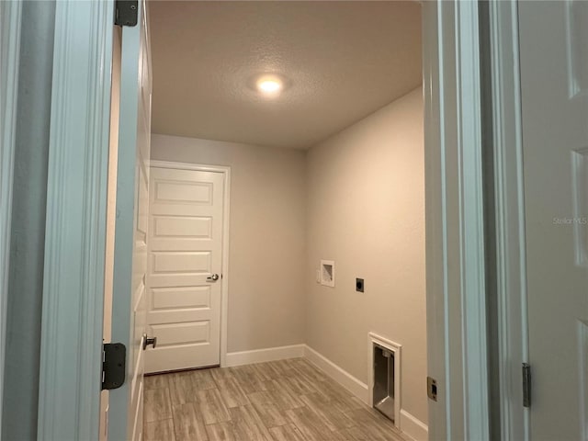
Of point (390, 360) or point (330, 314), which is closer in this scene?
point (390, 360)

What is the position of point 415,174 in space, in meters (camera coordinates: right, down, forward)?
(0.84, -0.32, 2.50)

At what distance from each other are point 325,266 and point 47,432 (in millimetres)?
3242

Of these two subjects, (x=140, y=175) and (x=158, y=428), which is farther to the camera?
(x=158, y=428)

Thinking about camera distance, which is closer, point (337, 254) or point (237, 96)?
point (237, 96)

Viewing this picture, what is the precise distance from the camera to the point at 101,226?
2.37 feet

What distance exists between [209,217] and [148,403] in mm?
1804

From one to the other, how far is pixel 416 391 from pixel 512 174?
81.5 inches

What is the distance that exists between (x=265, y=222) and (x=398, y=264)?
1817mm

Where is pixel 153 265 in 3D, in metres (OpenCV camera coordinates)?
(-1.40, 0.45, 3.62)

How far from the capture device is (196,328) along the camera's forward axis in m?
3.76

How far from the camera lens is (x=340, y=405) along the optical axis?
296 cm

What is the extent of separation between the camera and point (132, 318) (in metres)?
0.87

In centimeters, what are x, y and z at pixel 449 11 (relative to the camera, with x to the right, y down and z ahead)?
(42, -56, 97)

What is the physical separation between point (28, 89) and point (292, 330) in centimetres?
381

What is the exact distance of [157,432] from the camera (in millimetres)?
2533

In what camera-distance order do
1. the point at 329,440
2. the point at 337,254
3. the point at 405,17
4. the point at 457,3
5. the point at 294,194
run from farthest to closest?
the point at 294,194 → the point at 337,254 → the point at 329,440 → the point at 405,17 → the point at 457,3

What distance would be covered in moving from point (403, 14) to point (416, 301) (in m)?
1.74

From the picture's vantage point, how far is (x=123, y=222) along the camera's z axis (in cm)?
78

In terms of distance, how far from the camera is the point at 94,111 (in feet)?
2.38

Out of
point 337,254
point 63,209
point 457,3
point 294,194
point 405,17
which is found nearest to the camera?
point 63,209

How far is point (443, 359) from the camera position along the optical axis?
949mm

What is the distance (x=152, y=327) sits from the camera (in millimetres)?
3584
